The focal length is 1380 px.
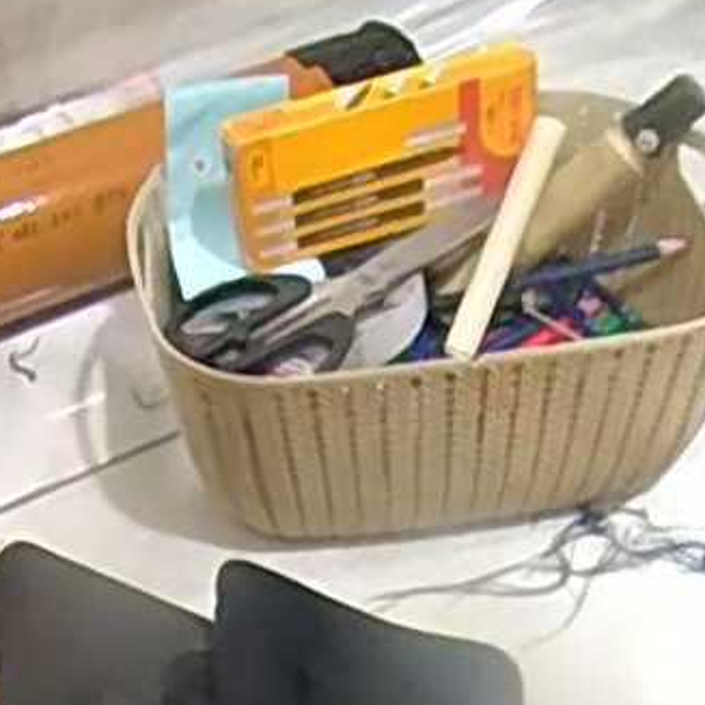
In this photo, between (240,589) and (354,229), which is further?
(354,229)

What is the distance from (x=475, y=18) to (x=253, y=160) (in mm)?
420

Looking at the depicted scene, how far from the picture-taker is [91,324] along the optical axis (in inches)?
28.66

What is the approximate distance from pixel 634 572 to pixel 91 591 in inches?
9.10

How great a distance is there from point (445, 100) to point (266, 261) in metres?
0.108

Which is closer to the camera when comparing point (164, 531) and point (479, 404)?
point (479, 404)

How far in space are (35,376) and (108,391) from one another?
4.3 centimetres

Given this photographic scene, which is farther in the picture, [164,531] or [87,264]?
[87,264]

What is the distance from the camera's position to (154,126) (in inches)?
27.60

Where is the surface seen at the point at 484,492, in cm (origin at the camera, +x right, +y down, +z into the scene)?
(5.6, 6.0, 59.5)

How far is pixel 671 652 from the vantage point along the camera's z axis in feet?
1.814

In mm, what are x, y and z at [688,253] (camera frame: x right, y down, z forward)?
(150, -44, 634)

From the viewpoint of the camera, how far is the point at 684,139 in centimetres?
62.7

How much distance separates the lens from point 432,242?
64.8 cm

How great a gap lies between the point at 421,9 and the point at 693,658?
564mm

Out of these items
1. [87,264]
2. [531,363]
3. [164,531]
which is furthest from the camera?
[87,264]

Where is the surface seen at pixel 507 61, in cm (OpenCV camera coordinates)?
(6.9, -13.0, 62.7)

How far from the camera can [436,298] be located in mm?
656

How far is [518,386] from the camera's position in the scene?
54.5 cm

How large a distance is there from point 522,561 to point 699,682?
89mm

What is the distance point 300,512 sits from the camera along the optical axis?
1.901 feet

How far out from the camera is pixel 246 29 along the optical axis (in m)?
0.899

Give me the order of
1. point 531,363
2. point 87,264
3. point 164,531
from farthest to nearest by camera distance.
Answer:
1. point 87,264
2. point 164,531
3. point 531,363
